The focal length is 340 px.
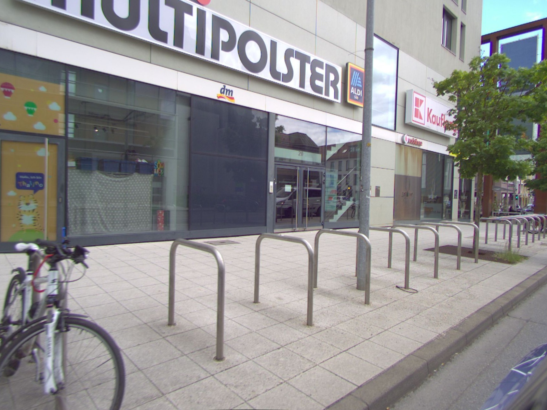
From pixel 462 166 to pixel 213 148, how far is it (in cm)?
677

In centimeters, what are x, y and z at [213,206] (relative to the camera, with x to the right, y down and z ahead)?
(-165, 5, 928)

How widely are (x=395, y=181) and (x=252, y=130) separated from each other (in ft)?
28.8

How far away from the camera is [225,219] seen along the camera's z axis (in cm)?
954

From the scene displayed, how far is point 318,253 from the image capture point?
777 centimetres

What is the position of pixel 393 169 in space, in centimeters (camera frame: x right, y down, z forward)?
(546, -155, 1597)

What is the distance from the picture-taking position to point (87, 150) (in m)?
9.52

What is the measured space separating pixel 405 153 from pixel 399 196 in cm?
205

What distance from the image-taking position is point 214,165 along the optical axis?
30.1 feet

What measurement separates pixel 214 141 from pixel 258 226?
111 inches

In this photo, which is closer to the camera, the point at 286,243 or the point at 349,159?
the point at 286,243

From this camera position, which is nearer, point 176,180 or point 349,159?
point 176,180

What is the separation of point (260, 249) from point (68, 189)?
437 cm

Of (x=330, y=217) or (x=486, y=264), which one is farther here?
(x=330, y=217)

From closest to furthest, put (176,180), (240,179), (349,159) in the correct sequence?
(176,180), (240,179), (349,159)

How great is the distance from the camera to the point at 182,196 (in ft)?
28.7

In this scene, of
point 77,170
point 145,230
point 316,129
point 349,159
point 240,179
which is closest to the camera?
point 77,170

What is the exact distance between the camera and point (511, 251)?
871 cm

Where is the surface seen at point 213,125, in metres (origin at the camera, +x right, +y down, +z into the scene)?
(-1.65, -2.08, 9.13)

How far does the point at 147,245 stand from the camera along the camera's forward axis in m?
7.51

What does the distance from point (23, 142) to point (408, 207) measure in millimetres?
15942

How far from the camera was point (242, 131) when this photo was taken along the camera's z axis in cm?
981

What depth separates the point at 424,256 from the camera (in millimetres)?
8166
